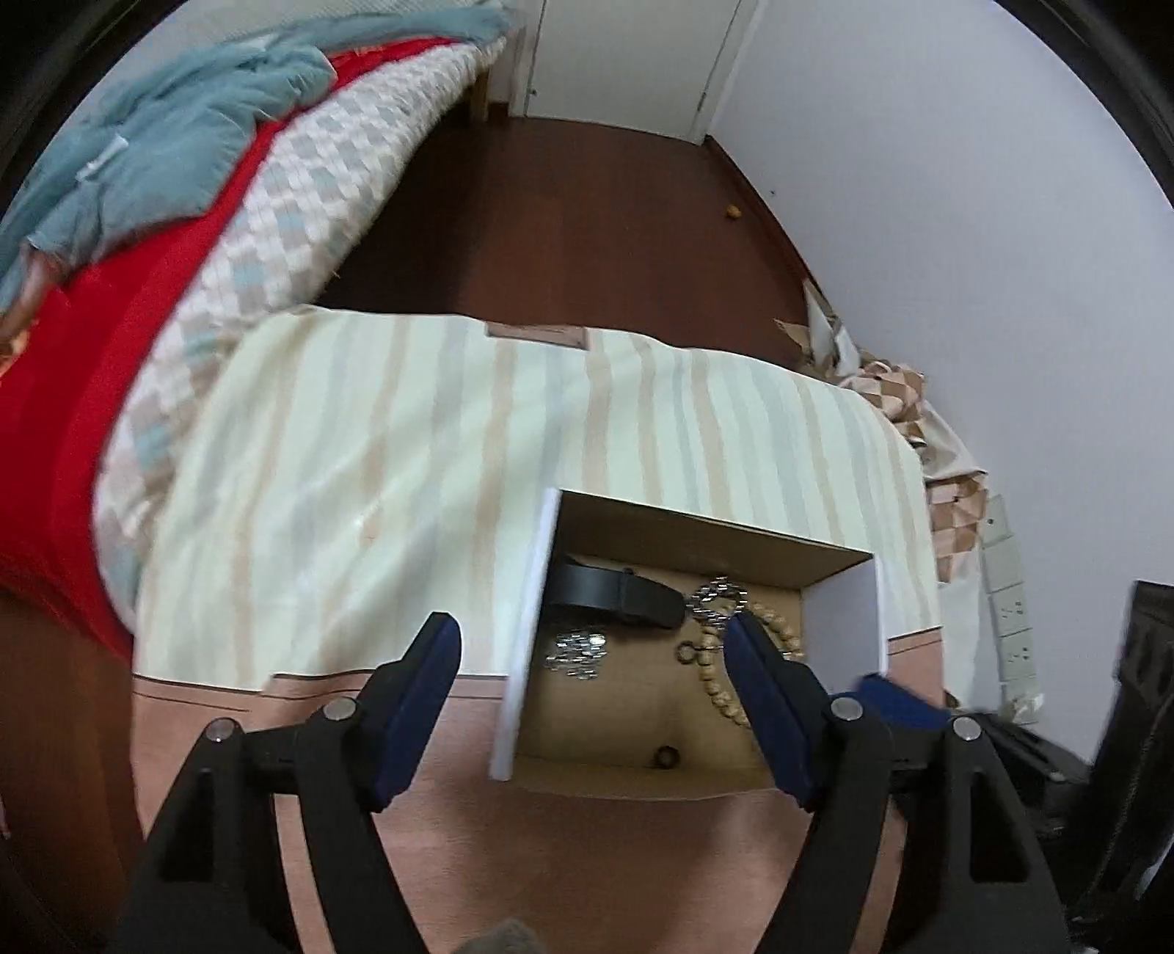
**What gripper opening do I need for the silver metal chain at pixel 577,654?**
28 mm

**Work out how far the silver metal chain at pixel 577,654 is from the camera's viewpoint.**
222 mm

